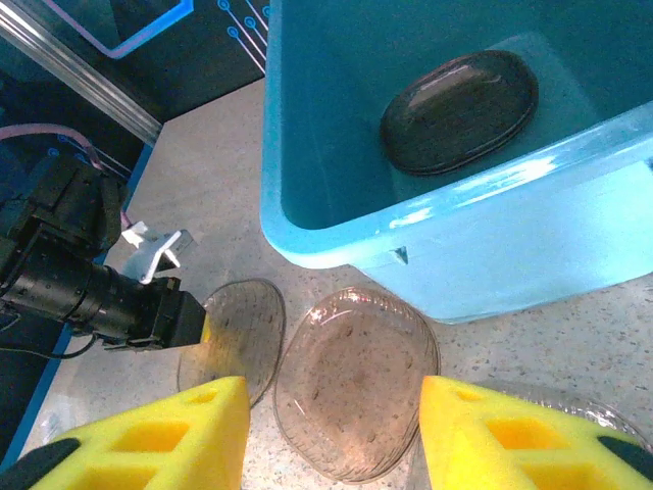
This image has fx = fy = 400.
Is the spot at pixel [60, 419] at a shallower depth than the spot at pixel [609, 89]?
Nope
Give the depth of the spot at pixel [127, 63] relative to the camera. Answer in centimetres. Just the number.
71.1
What's the range from the camera to the spot at pixel [407, 405], in centimetres? Just the number.
30.4
Between the spot at pixel [407, 405] and the spot at pixel [127, 63], how far is it, in centimetres? Just the number.
74.1
What distance is the spot at pixel [129, 48] from the camera at, in centimetres? Just the number.
68.0
Report the depth value at the spot at pixel [232, 160]. Answer in centimetres. Just the number.
60.8
Depth to the spot at pixel [244, 328], please. Answer in centimetres. Just the number.
43.3
